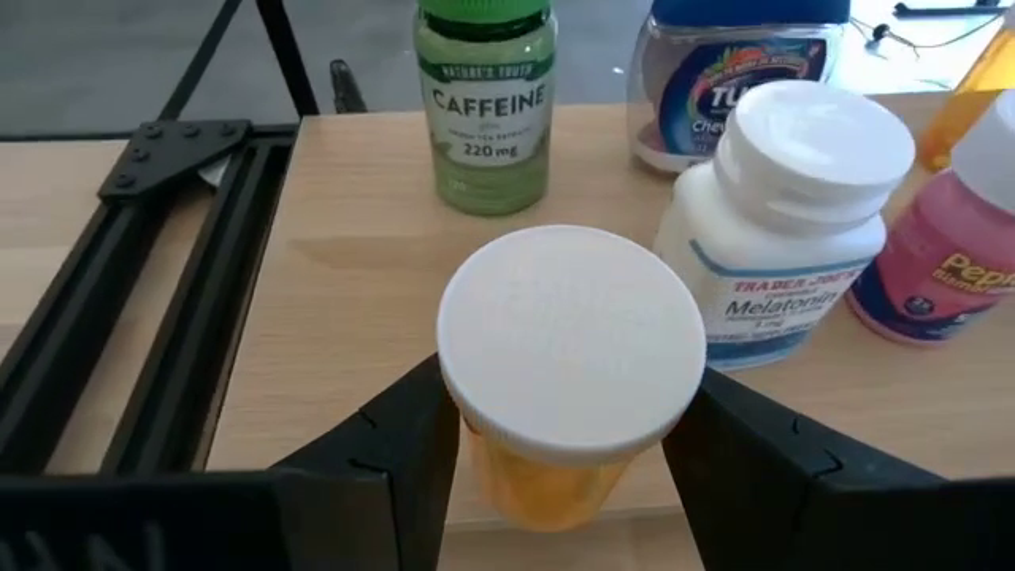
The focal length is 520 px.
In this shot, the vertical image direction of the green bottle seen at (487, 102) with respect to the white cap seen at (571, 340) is up.
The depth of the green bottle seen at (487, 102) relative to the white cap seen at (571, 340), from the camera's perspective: farther.
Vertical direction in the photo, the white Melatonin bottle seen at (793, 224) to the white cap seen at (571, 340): down.
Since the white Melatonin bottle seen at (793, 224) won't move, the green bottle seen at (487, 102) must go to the right in the image to meet it.
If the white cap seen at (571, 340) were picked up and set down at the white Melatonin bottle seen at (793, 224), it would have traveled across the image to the right.
